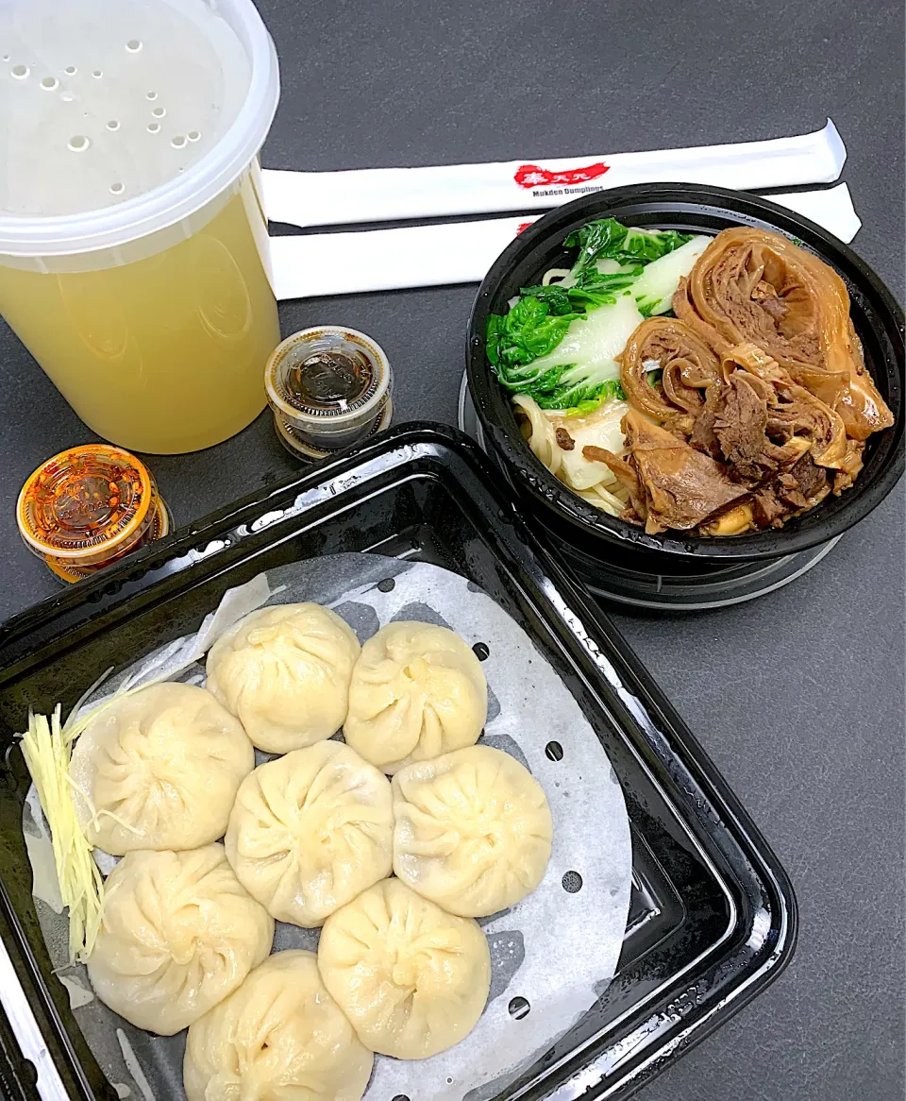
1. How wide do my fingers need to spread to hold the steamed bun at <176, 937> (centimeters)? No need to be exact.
7
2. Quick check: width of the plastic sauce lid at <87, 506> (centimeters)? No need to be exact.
5
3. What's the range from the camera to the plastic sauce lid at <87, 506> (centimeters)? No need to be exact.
52
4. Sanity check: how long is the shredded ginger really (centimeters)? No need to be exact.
9
